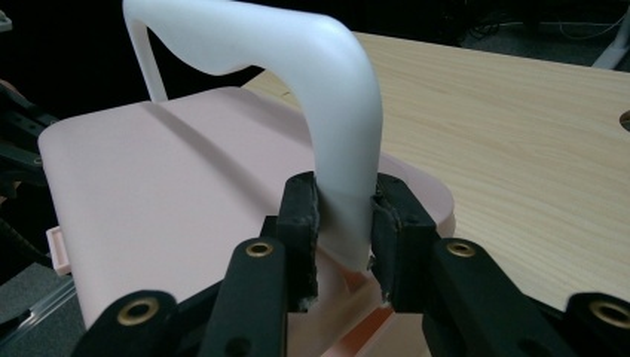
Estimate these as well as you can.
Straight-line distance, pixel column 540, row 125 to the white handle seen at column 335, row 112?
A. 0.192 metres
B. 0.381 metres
B

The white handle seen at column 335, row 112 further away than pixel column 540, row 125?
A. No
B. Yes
A

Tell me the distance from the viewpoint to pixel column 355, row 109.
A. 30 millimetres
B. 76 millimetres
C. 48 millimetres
B

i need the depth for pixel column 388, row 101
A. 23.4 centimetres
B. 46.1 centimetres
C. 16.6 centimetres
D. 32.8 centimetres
B

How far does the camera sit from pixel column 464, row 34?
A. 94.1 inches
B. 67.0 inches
B

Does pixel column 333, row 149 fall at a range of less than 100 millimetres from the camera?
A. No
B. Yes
B

